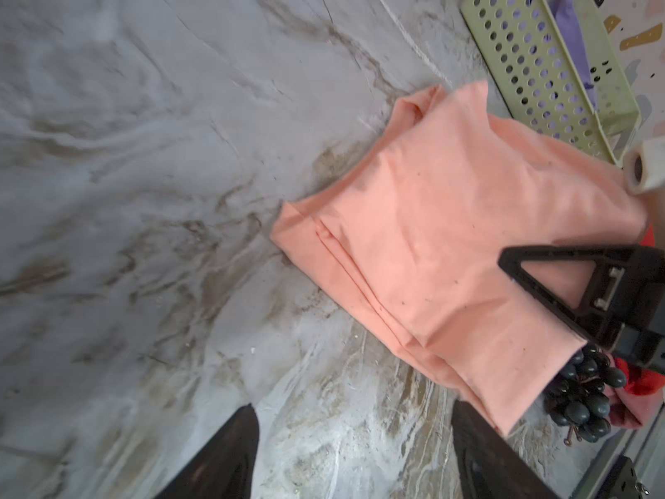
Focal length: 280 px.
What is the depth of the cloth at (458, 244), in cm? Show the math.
Real size ~ 21.9 cm
Edges: (378, 337), (550, 138)
Apparent size = sqrt((550 - 378)**2 + (337 - 138)**2) = 263 px
Depth = focal length * real size / apparent size = 280 * 21.9 / 263 = 23.3 cm
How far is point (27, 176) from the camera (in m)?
0.138
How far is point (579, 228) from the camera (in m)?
0.204
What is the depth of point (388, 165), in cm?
22.5
